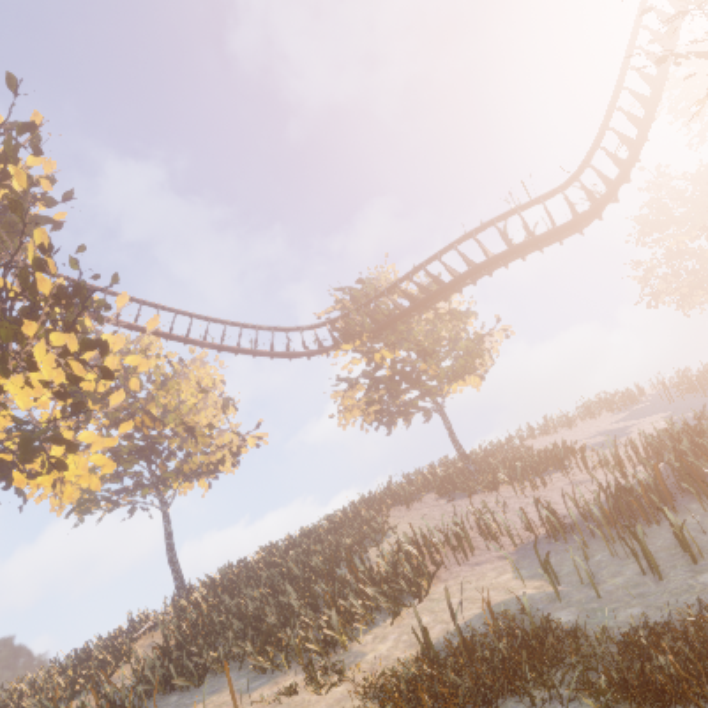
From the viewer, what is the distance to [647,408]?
1398 inches

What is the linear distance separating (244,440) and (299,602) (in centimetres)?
1396

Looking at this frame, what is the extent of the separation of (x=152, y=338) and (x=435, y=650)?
25061 mm

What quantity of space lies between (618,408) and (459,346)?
1766 centimetres

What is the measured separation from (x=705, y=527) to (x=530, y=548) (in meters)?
4.51

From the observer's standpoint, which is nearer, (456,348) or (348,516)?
(456,348)

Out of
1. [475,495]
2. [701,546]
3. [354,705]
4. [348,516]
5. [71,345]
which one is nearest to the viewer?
[354,705]

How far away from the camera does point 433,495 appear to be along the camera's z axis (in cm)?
3021

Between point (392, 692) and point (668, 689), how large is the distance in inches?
152

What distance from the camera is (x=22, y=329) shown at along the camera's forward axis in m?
12.9

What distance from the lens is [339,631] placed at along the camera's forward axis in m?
13.4

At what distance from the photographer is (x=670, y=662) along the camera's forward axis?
6.62 m

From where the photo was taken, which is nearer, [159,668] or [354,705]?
[354,705]

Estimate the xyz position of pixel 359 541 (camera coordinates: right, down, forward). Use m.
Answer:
(0.07, 7.82, 25.00)

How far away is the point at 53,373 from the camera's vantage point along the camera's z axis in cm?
1363

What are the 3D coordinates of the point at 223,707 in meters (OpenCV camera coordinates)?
(-2.93, 7.63, 12.89)

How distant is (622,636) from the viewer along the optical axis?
8.31 meters

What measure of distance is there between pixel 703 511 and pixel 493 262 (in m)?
12.1

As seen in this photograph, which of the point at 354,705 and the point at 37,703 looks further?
the point at 37,703

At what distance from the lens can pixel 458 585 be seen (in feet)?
49.0

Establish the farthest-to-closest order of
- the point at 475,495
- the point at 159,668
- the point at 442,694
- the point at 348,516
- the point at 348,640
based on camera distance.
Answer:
the point at 348,516
the point at 475,495
the point at 159,668
the point at 348,640
the point at 442,694

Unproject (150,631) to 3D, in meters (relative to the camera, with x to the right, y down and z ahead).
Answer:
(-8.93, 11.87, 24.98)

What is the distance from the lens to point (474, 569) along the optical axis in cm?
1570
